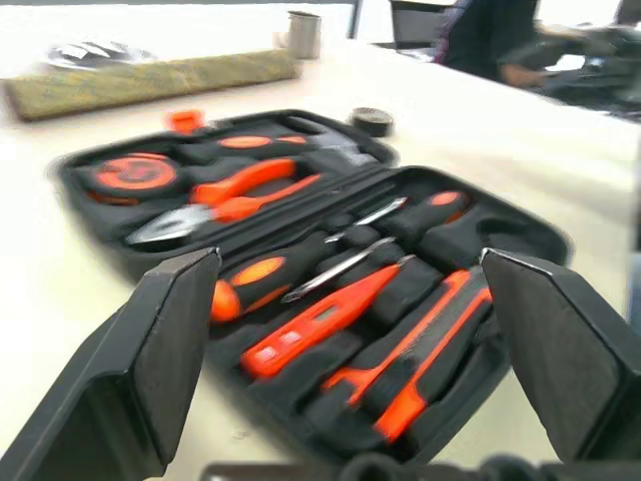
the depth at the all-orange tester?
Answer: The all-orange tester lies at roughly 19.5 cm from the camera.
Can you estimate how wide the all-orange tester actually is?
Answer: In reality, the all-orange tester is 1.7 cm wide.
